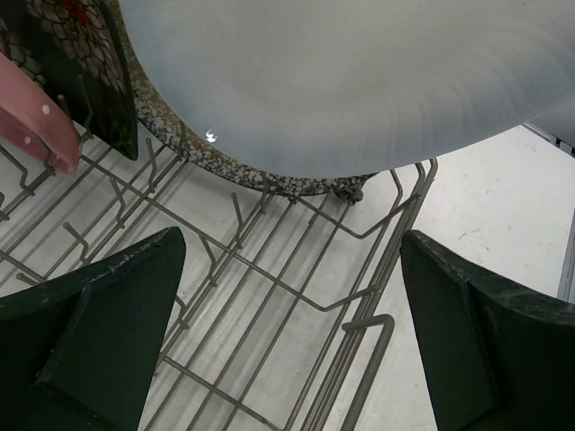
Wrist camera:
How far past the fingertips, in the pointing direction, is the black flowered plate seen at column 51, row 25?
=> About 7.8 in
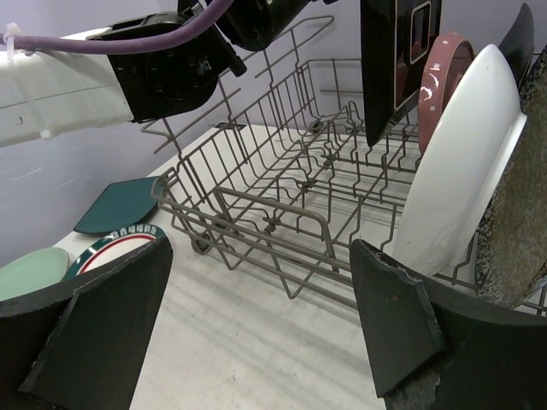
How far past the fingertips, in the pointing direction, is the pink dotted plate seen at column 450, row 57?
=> About 12.9 in
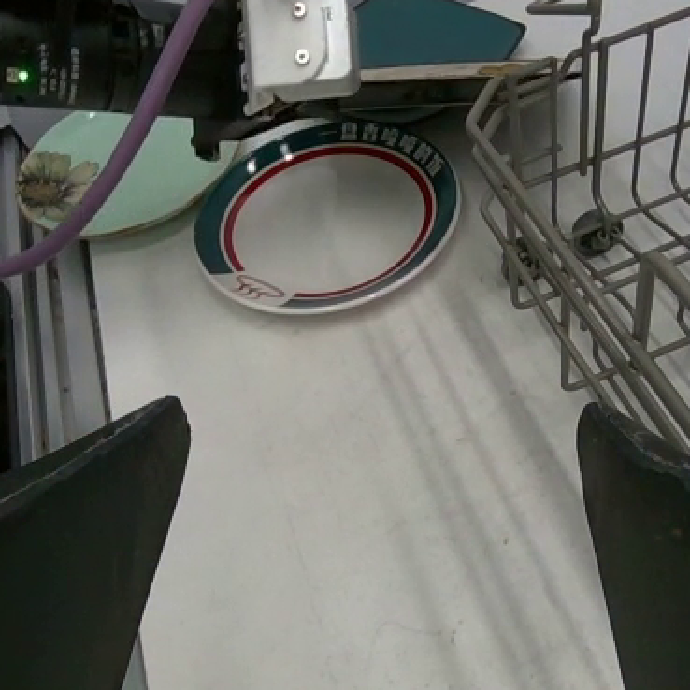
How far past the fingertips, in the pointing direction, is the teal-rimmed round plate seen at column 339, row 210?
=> About 13.7 in
